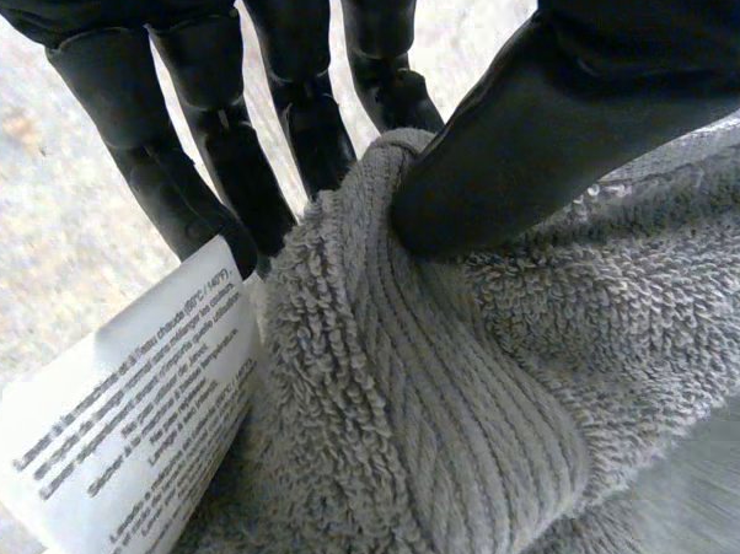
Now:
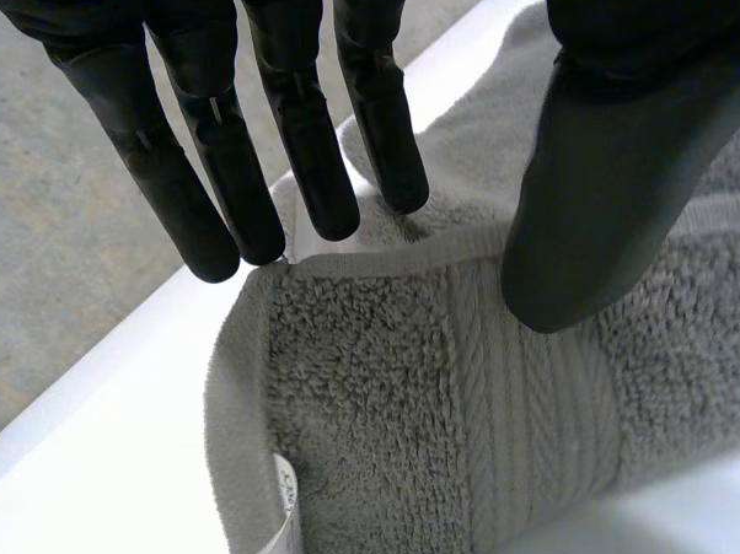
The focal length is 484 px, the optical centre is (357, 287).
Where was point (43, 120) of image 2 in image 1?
[143, 265]
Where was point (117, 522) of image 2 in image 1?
out of view
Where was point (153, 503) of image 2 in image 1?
out of view
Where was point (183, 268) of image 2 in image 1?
hidden
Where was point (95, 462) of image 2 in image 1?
out of view
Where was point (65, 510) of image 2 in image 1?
out of view
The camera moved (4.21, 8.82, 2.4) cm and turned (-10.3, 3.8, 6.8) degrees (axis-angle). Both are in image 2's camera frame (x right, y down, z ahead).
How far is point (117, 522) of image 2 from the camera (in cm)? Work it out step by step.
In image 1: out of view, so can't triangulate
Depth ≈ 28.8 cm
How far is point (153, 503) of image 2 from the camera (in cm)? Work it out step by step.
In image 1: out of view, so can't triangulate
Depth ≈ 28.3 cm
